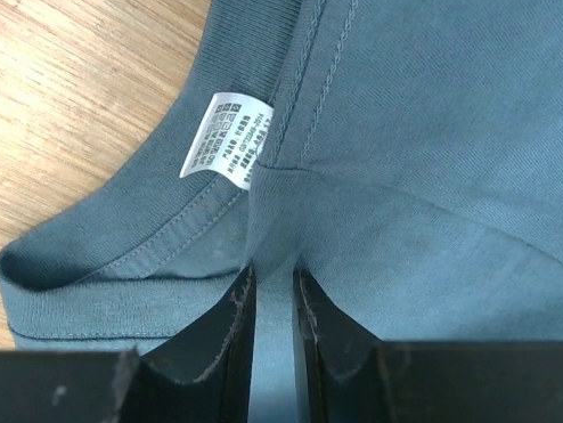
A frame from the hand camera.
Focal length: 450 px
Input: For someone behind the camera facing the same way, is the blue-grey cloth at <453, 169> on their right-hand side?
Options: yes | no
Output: yes
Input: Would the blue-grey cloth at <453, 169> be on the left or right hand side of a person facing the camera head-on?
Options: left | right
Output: left
